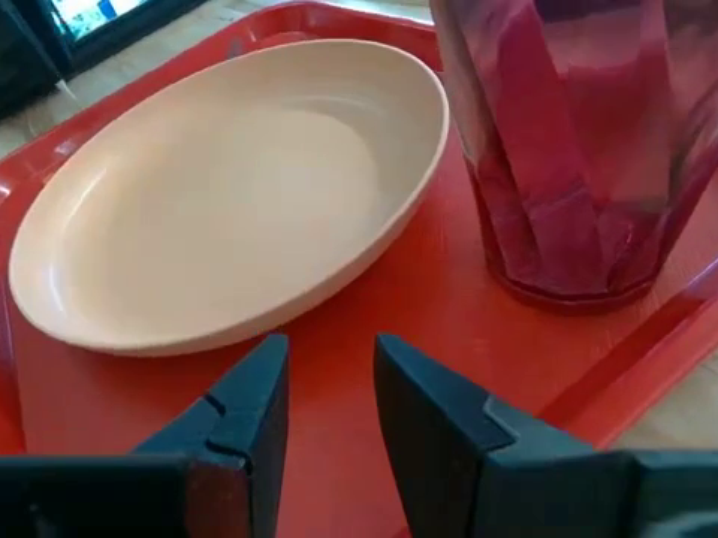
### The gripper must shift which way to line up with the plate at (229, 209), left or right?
left

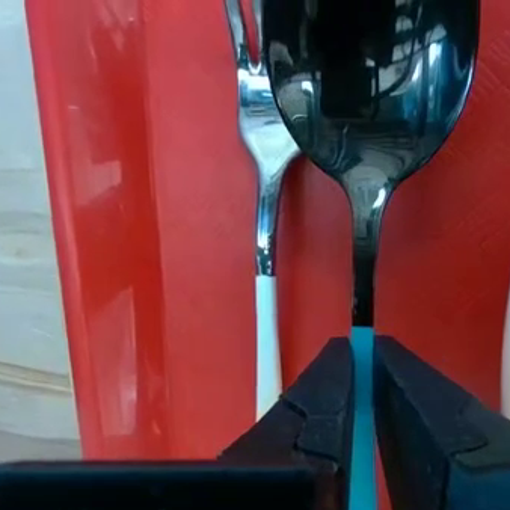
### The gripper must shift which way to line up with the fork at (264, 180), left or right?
left

